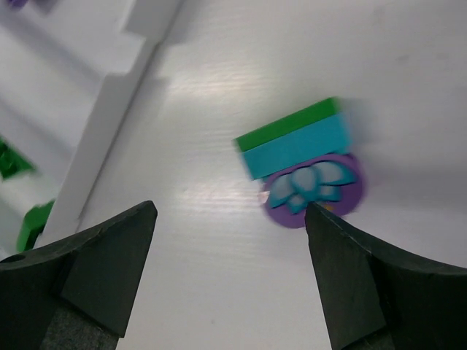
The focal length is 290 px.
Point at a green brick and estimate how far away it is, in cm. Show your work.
Position in the image: (326, 107)
Endpoints: (238, 144), (337, 103)
Size in pixels = √((337 − 238)² + (144 − 103)²) = 107 px
True size ≈ 6.2 cm
Depth = focal length × true size ÷ size in pixels = 290 × 6.2 ÷ 107 = 16.8 cm
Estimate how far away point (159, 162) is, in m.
0.235
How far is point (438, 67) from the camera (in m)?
0.163
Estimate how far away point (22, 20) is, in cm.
23.7
